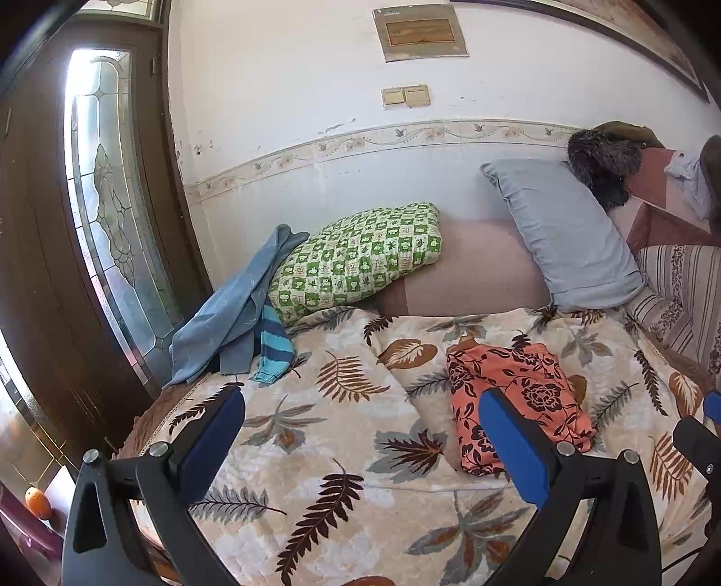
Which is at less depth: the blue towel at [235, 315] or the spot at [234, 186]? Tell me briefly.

The blue towel at [235, 315] is closest.

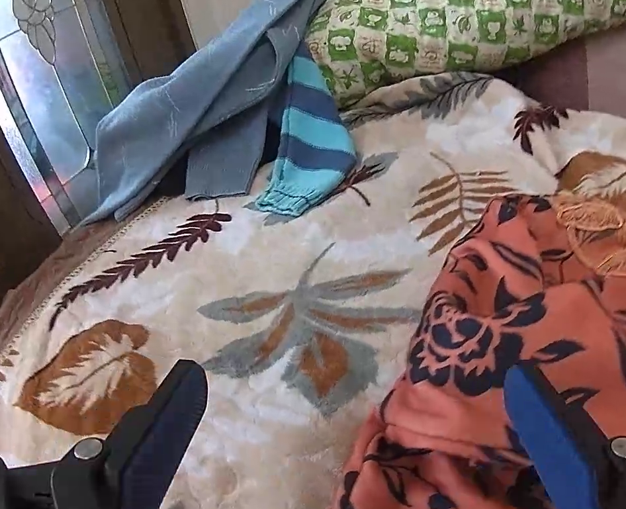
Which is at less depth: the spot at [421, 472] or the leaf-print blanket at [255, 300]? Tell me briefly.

The spot at [421, 472] is closest.

